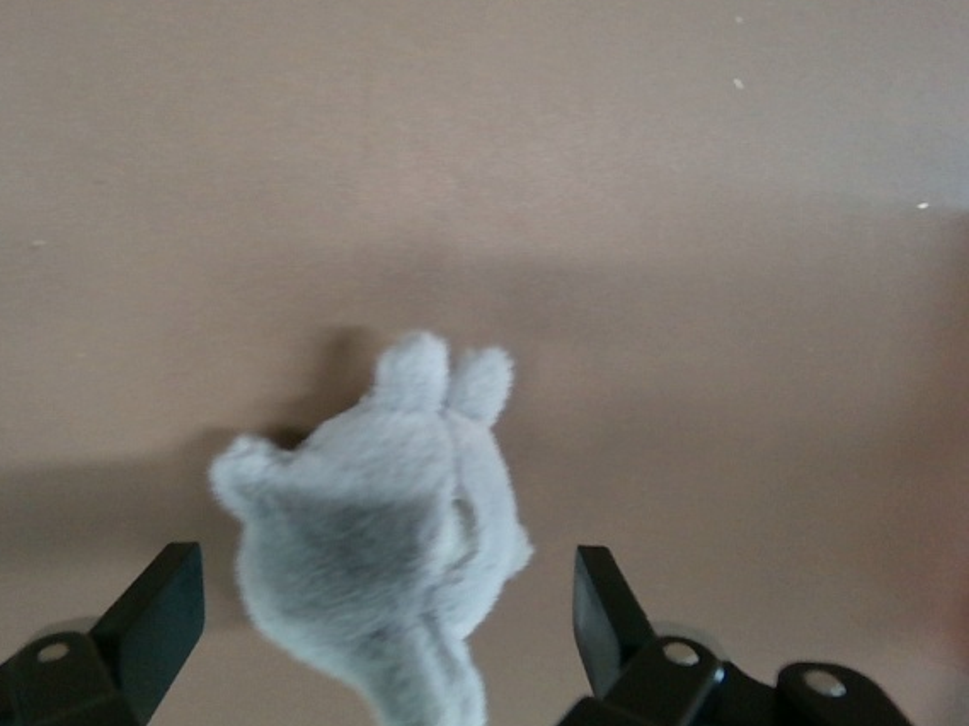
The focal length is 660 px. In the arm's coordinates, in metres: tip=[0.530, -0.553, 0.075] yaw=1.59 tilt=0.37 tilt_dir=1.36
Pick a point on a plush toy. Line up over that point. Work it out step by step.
Plush toy: pixel (384, 537)
Going straight down, the gripper lands at: (369, 554)
Gap right in the image ~ 0.004 m
Gap up in the image ~ 0.004 m
Image right, in the arm's axes = (cos(yaw), sin(yaw)) = (cos(1.59), sin(1.59)) = (-0.019, 1.000)
Image up, in the arm's axes = (-sin(yaw), cos(yaw)) = (-1.000, -0.019)
Move = gap right * image right + gap up * image up = 0.004 * (-0.019, 1.000) + 0.004 * (-1.000, -0.019) = (-0.004, 0.004) m
New position = tip + move = (0.530, -0.553) + (-0.004, 0.004) = (0.526, -0.549) m
Distance to move = sqrt((-0.004)**2 + 0.004**2) = 0.006 m
Lined up before moving (within 0.02 m)? 0.006 < 0.02, so yes
